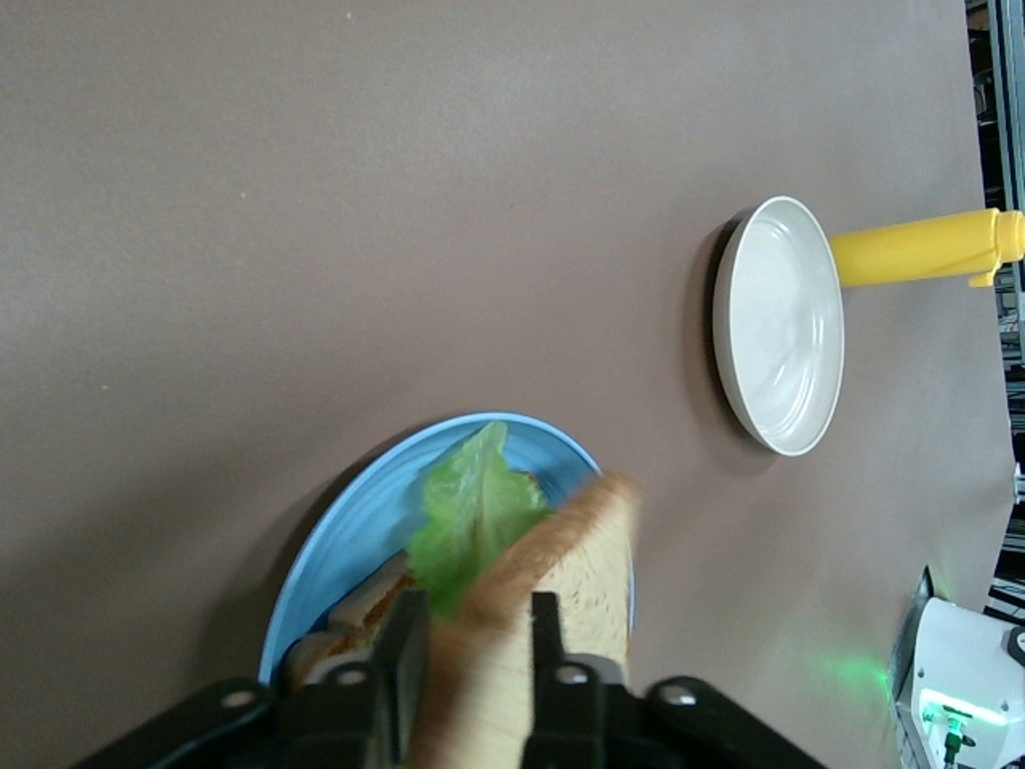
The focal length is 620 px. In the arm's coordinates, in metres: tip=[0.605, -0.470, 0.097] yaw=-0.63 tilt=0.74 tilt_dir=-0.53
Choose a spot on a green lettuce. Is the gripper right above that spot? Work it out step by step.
Green lettuce: at (482, 505)
Where the gripper would land: (478, 625)
Offset right in the image ≈ 0.062 m
Offset up in the image ≈ 0.013 m
Image right, in the arm's axes = (cos(yaw), sin(yaw)) = (cos(-0.63), sin(-0.63)) = (0.808, -0.589)
Image up, in the arm's axes = (-sin(yaw), cos(yaw)) = (0.589, 0.808)
Move = offset right × image right + offset up × image up = 0.062 × (0.808, -0.589) + 0.013 × (0.589, 0.808) = (0.058, -0.026) m
New position = tip + move = (0.605, -0.470) + (0.058, -0.026) = (0.663, -0.496) m
Distance to move = √(0.058² + (-0.026)²) = 0.064 m
Lined up (within 0.02 m)? 0.064 ≥ 0.02, so no
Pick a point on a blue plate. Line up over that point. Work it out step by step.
Blue plate: at (369, 524)
Where the gripper would land: (478, 625)
Offset right in the image ≈ 0.023 m (measured in the arm's xy plane; from this camera angle, the point appears left of the landing spot)
Offset up in the image ≈ 0.007 m
Image right, in the arm's axes = (cos(yaw), sin(yaw)) = (cos(-0.63), sin(-0.63)) = (0.808, -0.589)
Image up, in the arm's axes = (-sin(yaw), cos(yaw)) = (0.589, 0.808)
Move = offset right × image right + offset up × image up = 0.023 × (0.808, -0.589) + 0.007 × (0.589, 0.808) = (0.023, -0.008) m
New position = tip + move = (0.605, -0.470) + (0.023, -0.008) = (0.628, -0.478) m
Distance to move = √(0.023² + (-0.008)²) = 0.024 m
Lined up before moving (within 0.02 m)? 0.024 ≥ 0.02, so no
